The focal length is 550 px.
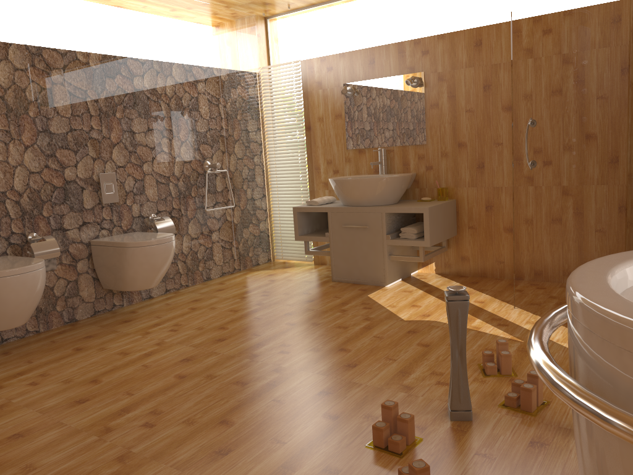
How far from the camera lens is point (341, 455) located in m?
1.78

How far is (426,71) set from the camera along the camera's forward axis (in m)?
4.00

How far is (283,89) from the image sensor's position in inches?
188

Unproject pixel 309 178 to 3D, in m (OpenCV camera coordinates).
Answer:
(-0.06, -0.51, 4.75)

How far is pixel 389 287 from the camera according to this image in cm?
388

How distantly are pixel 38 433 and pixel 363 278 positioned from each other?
2433mm

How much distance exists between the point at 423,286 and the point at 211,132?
2.07 m

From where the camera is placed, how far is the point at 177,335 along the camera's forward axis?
313cm

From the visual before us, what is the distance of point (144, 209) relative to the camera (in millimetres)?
3917

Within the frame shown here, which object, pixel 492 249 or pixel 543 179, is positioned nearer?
pixel 543 179

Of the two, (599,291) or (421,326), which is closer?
(599,291)

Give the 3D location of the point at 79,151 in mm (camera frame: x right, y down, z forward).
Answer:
(-1510, -545, 3493)

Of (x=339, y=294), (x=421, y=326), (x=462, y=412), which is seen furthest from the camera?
(x=339, y=294)

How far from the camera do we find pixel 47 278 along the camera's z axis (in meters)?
3.35

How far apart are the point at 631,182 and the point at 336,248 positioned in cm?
218

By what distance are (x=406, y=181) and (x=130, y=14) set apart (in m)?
2.24

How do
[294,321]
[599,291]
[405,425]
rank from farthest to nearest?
[294,321] → [405,425] → [599,291]

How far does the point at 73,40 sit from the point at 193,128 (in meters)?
1.08

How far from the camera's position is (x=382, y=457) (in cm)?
175

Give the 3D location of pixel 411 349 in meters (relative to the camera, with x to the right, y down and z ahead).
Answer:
(0.46, 0.55, 2.67)

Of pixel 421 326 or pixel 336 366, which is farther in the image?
pixel 421 326

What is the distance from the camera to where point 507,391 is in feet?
7.08

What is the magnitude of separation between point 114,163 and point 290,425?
2.43 m
